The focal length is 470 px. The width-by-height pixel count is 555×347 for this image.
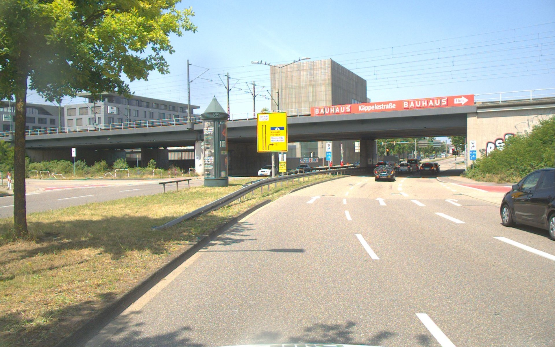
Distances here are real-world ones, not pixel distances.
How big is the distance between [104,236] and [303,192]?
1842 centimetres

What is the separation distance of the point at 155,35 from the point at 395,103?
147 feet

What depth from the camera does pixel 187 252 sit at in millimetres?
7699

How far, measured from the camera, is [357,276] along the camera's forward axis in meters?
6.61

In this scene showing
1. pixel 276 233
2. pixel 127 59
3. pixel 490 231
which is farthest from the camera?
pixel 490 231

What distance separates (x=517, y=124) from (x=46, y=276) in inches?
1826

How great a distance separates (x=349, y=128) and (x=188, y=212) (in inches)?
1681

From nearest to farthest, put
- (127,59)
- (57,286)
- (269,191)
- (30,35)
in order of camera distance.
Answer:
(57,286)
(30,35)
(127,59)
(269,191)

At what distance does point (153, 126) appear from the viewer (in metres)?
69.6

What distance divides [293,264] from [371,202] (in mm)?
13632

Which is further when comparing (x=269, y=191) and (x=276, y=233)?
(x=269, y=191)

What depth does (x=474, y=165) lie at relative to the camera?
4618cm

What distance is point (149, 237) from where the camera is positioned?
9.04 metres

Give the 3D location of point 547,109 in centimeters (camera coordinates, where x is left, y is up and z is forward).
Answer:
(-2444, 541, 4301)

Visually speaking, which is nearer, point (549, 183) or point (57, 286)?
point (57, 286)

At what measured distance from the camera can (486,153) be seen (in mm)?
41842

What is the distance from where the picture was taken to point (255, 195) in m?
21.8

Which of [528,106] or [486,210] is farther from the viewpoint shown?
[528,106]

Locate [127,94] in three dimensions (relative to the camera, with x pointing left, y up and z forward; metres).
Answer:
(3.64, 1.70, 10.95)

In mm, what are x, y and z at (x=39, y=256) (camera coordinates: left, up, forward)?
(3798, -1274, 7301)

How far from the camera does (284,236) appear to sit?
1022 centimetres

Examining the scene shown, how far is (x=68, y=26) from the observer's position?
235 inches

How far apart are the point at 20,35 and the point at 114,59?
1.45 meters
